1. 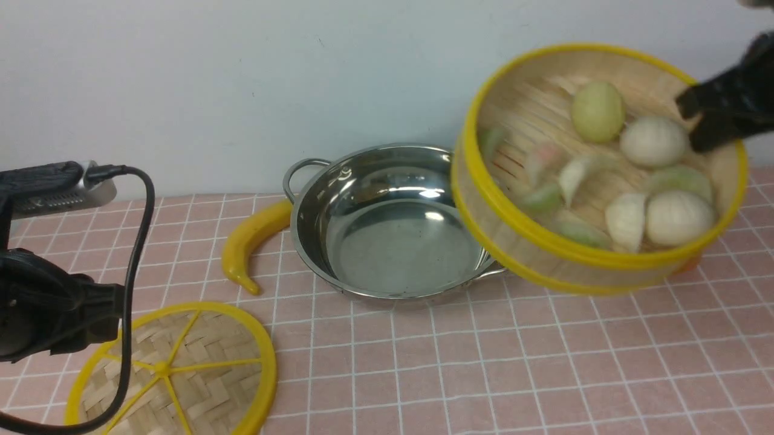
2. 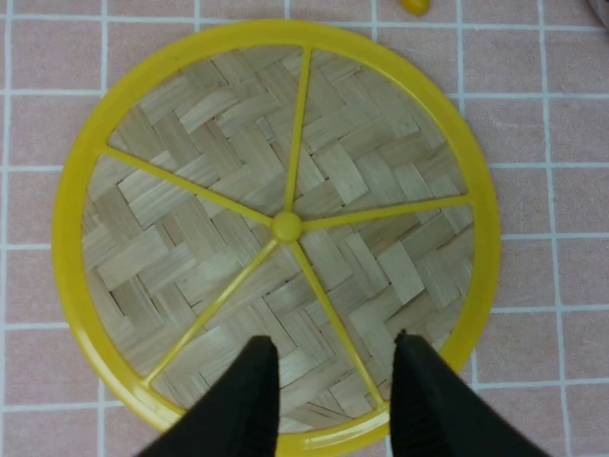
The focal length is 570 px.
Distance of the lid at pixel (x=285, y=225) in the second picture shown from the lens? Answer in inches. 10.0
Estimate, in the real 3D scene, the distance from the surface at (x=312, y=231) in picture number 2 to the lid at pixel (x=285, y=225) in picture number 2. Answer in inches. 0.6
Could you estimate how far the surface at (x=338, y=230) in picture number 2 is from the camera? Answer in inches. 10.3
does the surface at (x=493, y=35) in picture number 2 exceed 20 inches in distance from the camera No.
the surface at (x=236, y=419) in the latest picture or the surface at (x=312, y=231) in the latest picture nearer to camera surface at (x=236, y=419) in the latest picture
